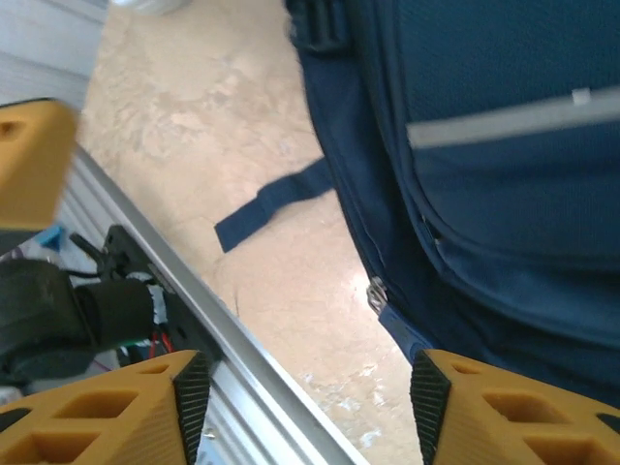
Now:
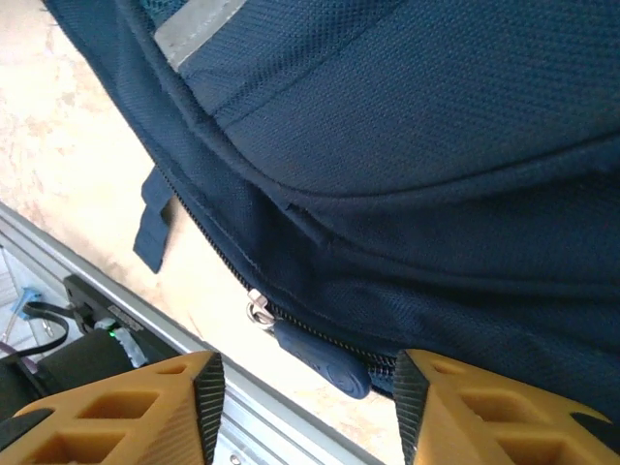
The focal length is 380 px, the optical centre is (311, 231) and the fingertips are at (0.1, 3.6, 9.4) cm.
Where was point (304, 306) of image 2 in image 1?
[408, 301]
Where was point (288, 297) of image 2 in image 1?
[399, 291]
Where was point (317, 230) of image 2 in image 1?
[439, 260]
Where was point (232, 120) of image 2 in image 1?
[432, 185]
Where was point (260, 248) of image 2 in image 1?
[389, 254]
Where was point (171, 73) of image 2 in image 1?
[408, 148]
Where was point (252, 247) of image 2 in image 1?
[385, 252]
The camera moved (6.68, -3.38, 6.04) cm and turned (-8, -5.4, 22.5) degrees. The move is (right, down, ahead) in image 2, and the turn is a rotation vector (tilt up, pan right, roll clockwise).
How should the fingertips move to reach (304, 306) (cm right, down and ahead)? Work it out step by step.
Same point in image 1: (408, 301)
Lens distortion: small
Corrected for the turn = (408, 301) rotated by (8, 5.4, -22.5) degrees = (455, 200)
Parallax in x = 455 - 304 = 151 px
Pixels from centre = 455 - 311 = 144 px
Depth = (focal length * move right - pixels from centre * move ahead) / parallax = (380 * 6.68 - 144 * 6.04) / 151 = (2538.4 - 869.76) / 151 = 1668.64 / 151 = 11.1 cm
Right of the camera = (x - centre x) * depth / focal length = (304 - 311) * 11.1 / 380 = -0.2 cm
Down from the camera = (y - centre y) * depth / focal length = (306 - 231) * 11.1 / 380 = 2.2 cm
Offset = (right, down, depth) - fingertips = (-0.2, 2.2, 11.1) - (0.1, 3.6, 9.4) = (-0.3, -1.4, 1.7) cm
If I closed now, would that point be between the fingertips? no
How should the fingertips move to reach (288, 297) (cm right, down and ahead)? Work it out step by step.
Same point in image 1: (399, 291)
Lens distortion: small
Corrected for the turn = (399, 291) rotated by (8, 5.4, -22.5) degrees = (443, 194)
Parallax in x = 443 - 288 = 155 px
Pixels from centre = 443 - 311 = 132 px
Depth = (focal length * move right - pixels from centre * move ahead) / parallax = (380 * 6.68 - 132 * 6.04) / 155 = (2538.4 - 797.28) / 155 = 1741.12 / 155 = 11.2 cm
Right of the camera = (x - centre x) * depth / focal length = (288 - 311) * 11.2 / 380 = -0.7 cm
Down from the camera = (y - centre y) * depth / focal length = (297 - 231) * 11.2 / 380 = 1.9 cm
Offset = (right, down, depth) - fingertips = (-0.7, 1.9, 11.2) - (0.1, 3.6, 9.4) = (-0.8, -1.7, 1.8) cm
If I closed now, would that point be between the fingertips? no
